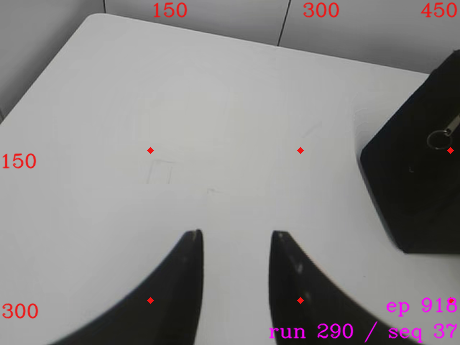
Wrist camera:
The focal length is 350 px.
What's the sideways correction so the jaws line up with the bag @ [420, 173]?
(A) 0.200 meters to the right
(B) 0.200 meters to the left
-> (A)
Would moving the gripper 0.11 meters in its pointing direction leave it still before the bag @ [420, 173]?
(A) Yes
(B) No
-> (A)
